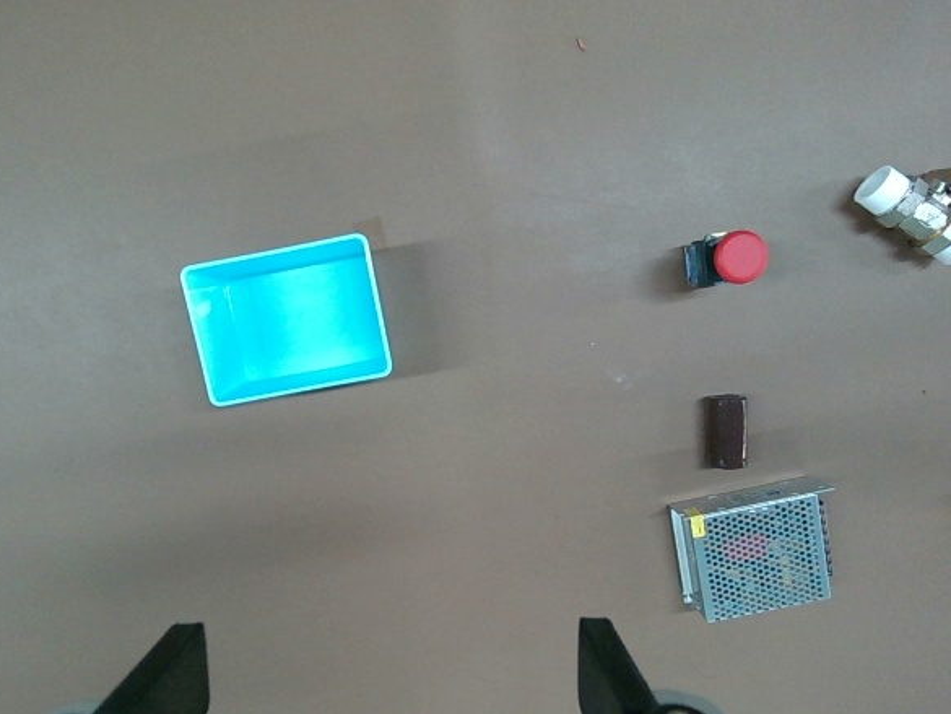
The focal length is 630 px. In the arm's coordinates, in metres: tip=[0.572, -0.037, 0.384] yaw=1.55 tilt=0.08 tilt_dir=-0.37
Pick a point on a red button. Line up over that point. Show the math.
Red button: at (740, 256)
Where the gripper would land: (436, 397)
Error right in the image ≈ 0.230 m
Error up in the image ≈ 0.113 m
Image right, in the arm's axes = (cos(yaw), sin(yaw)) = (cos(1.55), sin(1.55)) = (0.021, 1.000)
Image up, in the arm's axes = (-sin(yaw), cos(yaw)) = (-1.000, 0.021)
Move = error right × image right + error up × image up = 0.230 × (0.021, 1.000) + 0.113 × (-1.000, 0.021) = (-0.108, 0.232) m
New position = tip + move = (0.572, -0.037) + (-0.108, 0.232) = (0.464, 0.195) m
Distance to move = √((-0.108)² + 0.232²) = 0.256 m
Lined up before moving (within 0.02 m)? 0.256 ≥ 0.02, so no
